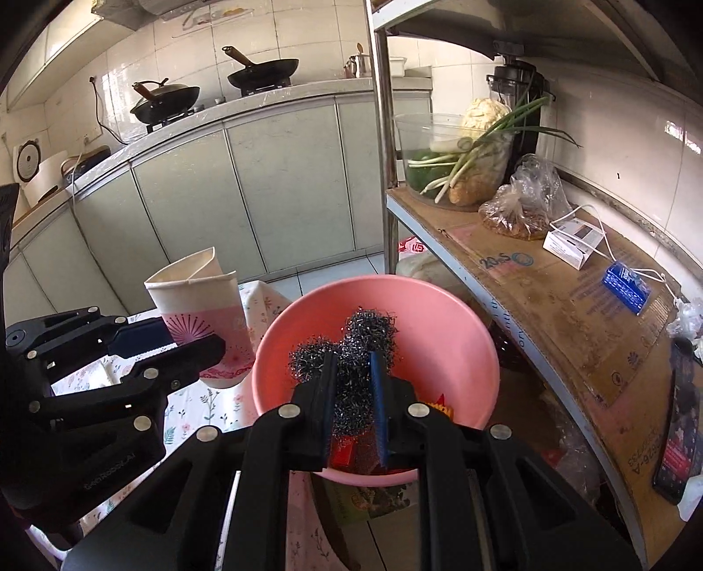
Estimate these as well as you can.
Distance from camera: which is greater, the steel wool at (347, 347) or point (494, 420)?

point (494, 420)

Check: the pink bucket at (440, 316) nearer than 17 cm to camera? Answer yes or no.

no

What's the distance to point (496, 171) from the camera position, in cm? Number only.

37.5

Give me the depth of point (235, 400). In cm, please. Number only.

23.6

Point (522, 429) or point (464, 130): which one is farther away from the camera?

point (522, 429)

